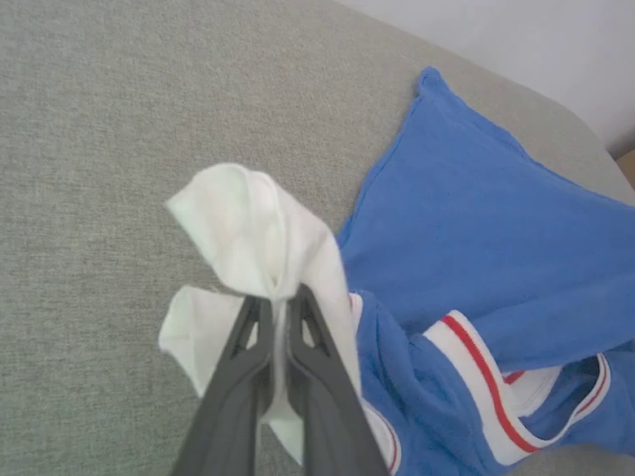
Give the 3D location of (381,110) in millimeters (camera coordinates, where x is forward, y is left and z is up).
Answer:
(296, -46, 93)

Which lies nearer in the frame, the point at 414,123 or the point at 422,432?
the point at 422,432

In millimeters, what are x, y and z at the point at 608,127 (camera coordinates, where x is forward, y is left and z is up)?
(1007, -711, 271)

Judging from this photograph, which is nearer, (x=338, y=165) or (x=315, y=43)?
(x=338, y=165)

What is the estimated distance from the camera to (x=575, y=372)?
10.12 inches

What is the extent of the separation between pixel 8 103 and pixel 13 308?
89 millimetres

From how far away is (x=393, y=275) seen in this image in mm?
219

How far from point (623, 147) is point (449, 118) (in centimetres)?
107.6

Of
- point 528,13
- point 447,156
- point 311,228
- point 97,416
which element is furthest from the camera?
point 528,13

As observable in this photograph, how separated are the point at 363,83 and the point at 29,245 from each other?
24.8 centimetres

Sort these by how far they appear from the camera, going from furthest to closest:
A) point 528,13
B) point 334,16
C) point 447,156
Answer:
point 528,13, point 334,16, point 447,156

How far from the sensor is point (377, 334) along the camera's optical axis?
17.0cm

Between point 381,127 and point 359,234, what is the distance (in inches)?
4.07

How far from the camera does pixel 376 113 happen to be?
0.951 feet

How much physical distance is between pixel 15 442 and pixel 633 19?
3.206ft

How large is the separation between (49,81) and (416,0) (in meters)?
0.55

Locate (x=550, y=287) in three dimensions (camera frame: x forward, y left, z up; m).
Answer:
(0.268, -0.151, -0.032)

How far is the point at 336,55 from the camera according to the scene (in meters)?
0.31

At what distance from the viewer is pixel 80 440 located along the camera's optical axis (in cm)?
12.7

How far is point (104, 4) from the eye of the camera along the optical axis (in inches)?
8.50

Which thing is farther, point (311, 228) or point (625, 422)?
point (625, 422)

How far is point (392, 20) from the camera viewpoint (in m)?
0.60

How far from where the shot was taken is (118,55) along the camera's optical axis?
7.87 inches
